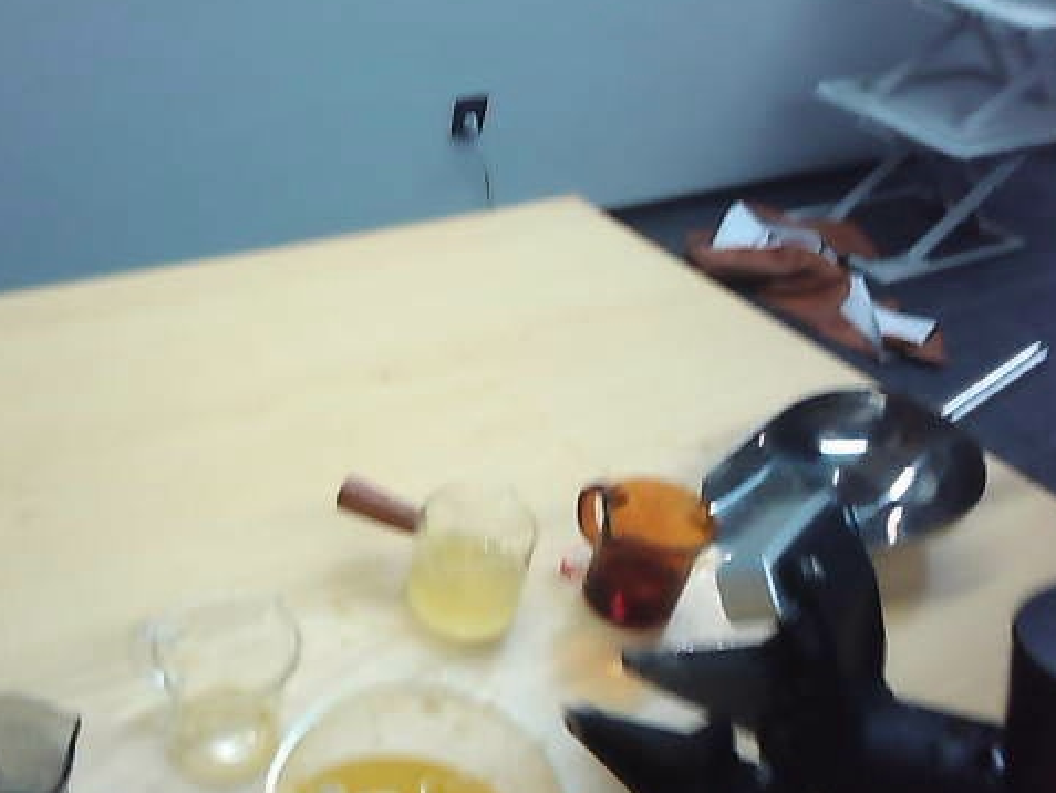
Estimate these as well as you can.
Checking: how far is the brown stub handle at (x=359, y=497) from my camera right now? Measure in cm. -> 52.2cm
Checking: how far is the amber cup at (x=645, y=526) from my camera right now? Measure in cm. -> 51.5cm
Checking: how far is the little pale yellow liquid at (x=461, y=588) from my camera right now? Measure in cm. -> 50.1cm
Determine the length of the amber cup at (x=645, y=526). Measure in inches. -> 3.0in
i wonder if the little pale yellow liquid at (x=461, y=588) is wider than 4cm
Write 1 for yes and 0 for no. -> 1
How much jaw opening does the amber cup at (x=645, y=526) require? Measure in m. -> 0.054m
